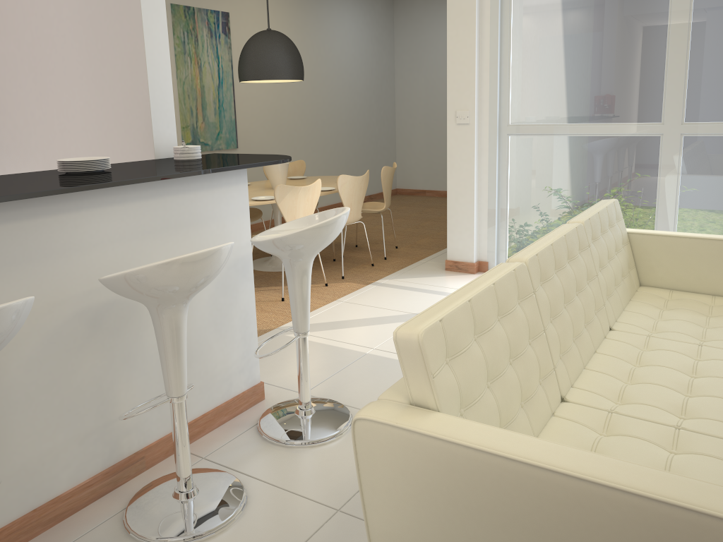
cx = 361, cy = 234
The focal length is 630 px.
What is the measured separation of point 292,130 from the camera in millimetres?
8100

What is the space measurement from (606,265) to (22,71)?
11.4 ft

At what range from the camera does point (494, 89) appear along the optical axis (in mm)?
5147

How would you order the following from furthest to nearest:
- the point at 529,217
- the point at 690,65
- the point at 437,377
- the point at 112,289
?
the point at 529,217 > the point at 690,65 > the point at 112,289 > the point at 437,377

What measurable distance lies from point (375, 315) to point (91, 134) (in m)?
2.18

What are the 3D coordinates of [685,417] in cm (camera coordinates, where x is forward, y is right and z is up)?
(204, 105, -60)

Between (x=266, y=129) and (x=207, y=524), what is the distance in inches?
236

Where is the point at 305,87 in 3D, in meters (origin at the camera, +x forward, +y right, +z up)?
(8.24, -0.74, 1.93)

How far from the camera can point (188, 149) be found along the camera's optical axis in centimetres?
318

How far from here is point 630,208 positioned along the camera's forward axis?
4.81 metres

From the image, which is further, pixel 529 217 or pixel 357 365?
pixel 529 217

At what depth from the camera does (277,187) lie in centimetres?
467

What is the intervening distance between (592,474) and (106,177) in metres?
1.97

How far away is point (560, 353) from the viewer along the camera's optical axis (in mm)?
2223

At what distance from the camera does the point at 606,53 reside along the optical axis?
15.4 ft

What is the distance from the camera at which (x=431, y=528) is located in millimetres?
1406

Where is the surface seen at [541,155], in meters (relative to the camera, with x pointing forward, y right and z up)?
(5.10, 1.47, 0.64)

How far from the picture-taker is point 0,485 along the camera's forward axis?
6.84 ft

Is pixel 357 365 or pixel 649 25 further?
pixel 649 25

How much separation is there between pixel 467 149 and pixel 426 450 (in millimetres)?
4138

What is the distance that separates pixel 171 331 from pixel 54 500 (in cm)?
77

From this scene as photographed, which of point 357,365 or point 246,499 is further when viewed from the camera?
point 357,365

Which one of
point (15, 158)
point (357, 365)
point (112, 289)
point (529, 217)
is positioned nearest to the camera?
point (112, 289)
